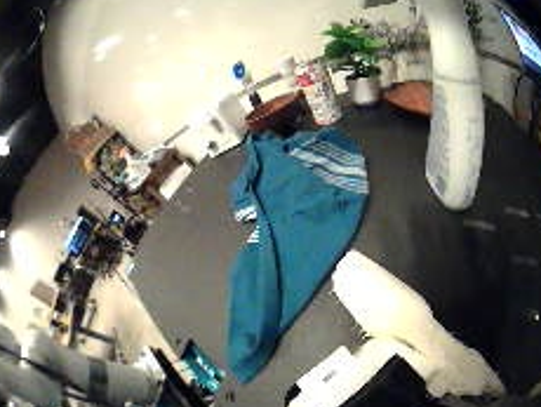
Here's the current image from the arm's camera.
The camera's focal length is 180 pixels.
**In this image, which is closer: pixel x=154, y=191 or pixel x=330, y=238?**
Pixel x=330, y=238 is closer.

**What's the range from the camera to pixel x=372, y=175? No need to be exact.**
It's about 27cm away.

**Which is farther from the spot the photo was taken from, pixel x=125, y=229 or pixel x=259, y=149?**
Pixel x=125, y=229 is the farther one.

**what depth is pixel x=158, y=163 at
No need to be exact.**
Estimated at 122cm.

